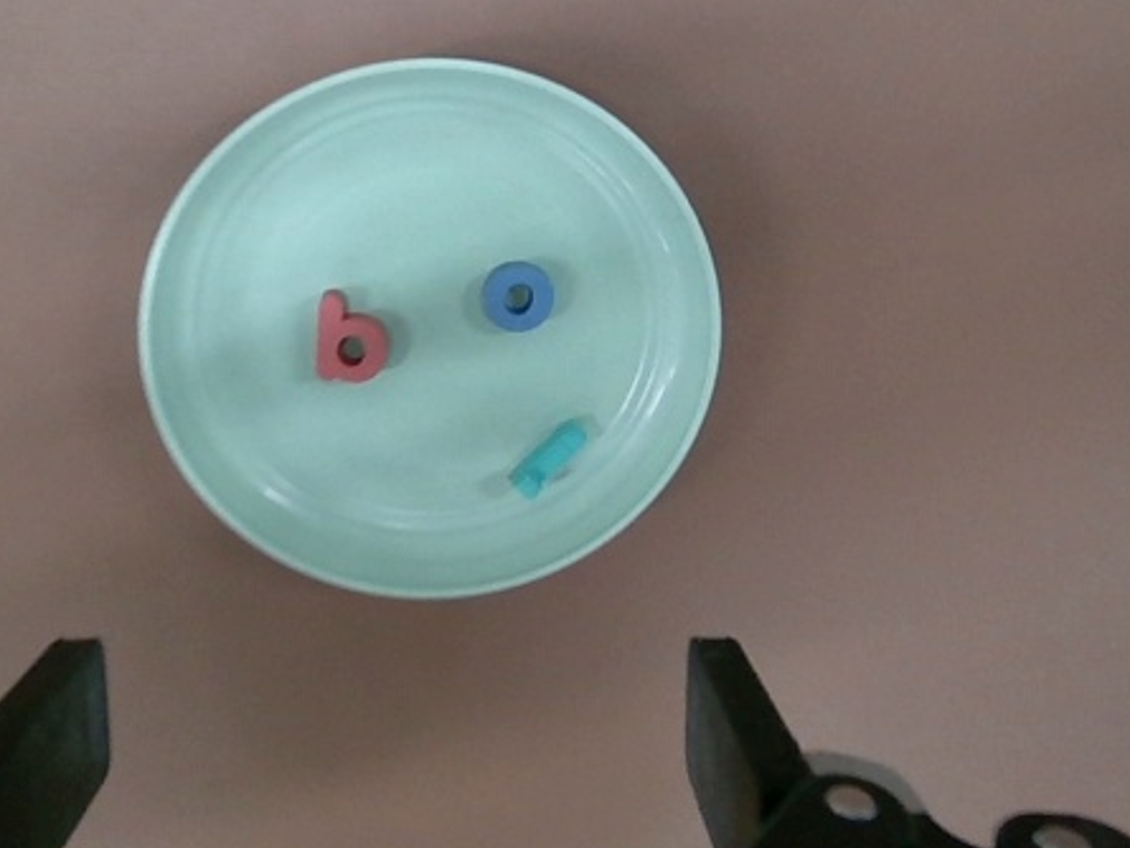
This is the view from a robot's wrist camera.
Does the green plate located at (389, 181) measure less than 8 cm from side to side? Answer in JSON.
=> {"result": false}
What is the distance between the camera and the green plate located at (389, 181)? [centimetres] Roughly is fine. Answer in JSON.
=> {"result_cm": 34}
